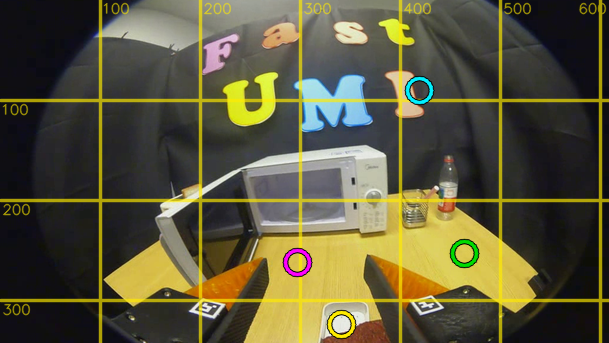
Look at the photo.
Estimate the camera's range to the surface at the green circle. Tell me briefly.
Looks like 287 millimetres.
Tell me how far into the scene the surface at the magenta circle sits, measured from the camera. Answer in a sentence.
That's 414 millimetres.
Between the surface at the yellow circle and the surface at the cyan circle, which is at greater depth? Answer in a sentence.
The farther one is the surface at the cyan circle.
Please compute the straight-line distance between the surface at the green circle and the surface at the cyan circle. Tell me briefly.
About 878 millimetres apart.
